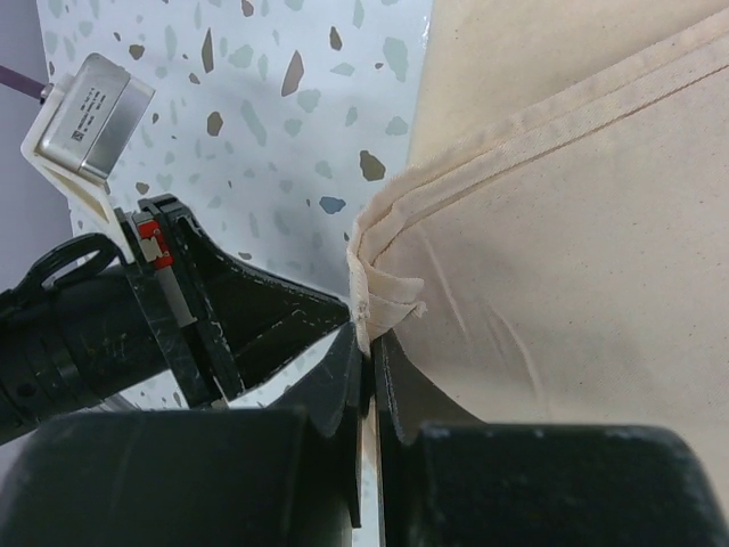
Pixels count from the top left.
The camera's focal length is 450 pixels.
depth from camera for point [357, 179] about 264 mm
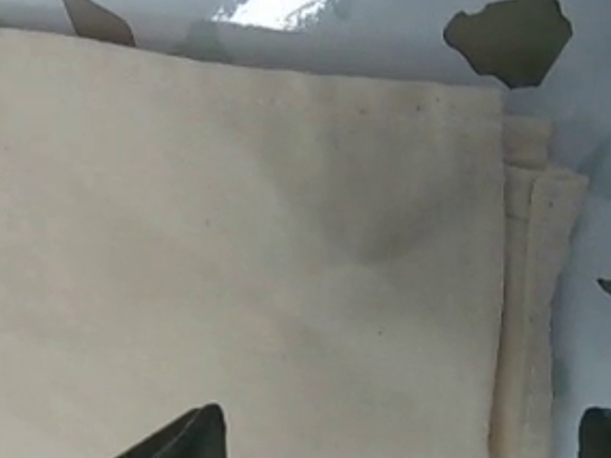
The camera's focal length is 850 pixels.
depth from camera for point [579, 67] about 136 mm
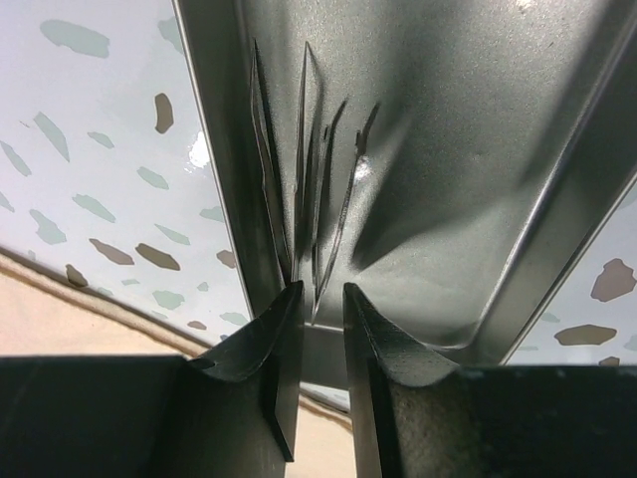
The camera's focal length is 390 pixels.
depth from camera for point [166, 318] about 211 mm
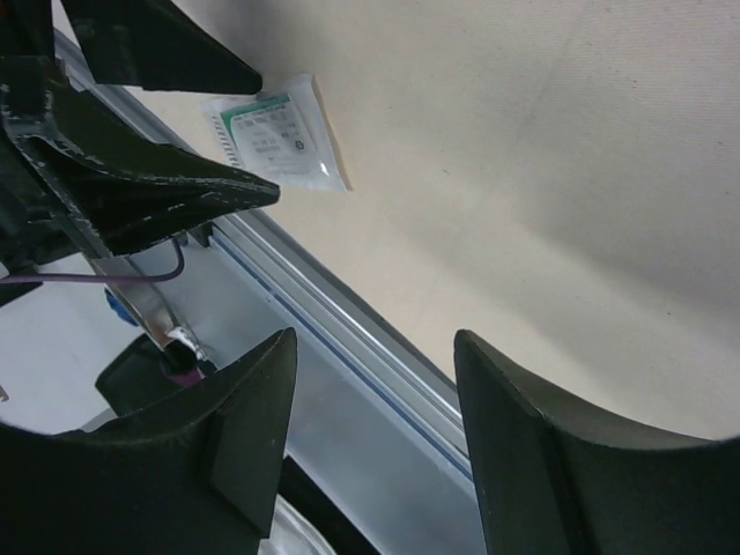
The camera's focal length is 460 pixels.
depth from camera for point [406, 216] about 212 mm
